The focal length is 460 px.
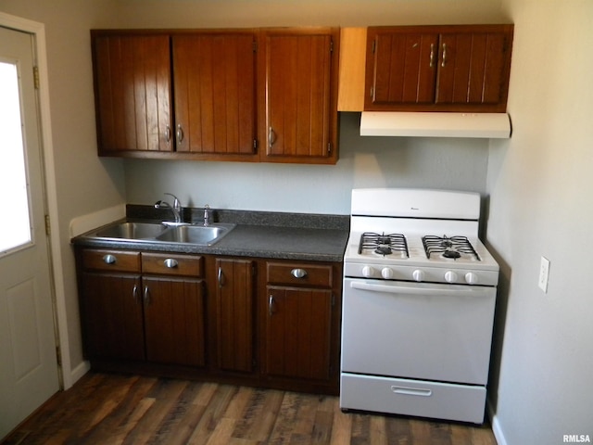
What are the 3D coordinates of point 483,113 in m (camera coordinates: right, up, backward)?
(1.01, 0.59, -2.50)

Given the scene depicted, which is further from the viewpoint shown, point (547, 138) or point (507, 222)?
point (507, 222)

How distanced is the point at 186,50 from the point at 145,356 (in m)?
1.85

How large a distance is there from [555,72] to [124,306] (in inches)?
98.8

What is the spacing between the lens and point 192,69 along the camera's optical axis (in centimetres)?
271

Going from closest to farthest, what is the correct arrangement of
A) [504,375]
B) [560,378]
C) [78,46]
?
[560,378] < [504,375] < [78,46]

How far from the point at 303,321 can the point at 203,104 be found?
1401mm

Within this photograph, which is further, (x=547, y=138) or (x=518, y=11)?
(x=518, y=11)

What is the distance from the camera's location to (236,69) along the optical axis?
2662 millimetres

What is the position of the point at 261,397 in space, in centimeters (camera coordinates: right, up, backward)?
(-20, -102, -269)

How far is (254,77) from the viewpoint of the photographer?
8.75 ft

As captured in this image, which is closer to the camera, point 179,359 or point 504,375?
point 504,375

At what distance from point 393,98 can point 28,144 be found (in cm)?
194

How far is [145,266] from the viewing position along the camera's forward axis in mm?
2686

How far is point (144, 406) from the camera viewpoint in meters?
2.59

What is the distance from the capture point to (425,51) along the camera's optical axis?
8.13 ft

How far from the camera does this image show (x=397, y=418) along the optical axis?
2.52 metres

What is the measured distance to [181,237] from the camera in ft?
10.3

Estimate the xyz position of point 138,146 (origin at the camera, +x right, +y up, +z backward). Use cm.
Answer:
(-99, 48, -287)

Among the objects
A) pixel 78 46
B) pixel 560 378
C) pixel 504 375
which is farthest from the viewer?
pixel 78 46

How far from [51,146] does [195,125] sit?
790 millimetres

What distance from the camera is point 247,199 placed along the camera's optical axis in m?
3.15

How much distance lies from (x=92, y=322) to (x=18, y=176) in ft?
3.25
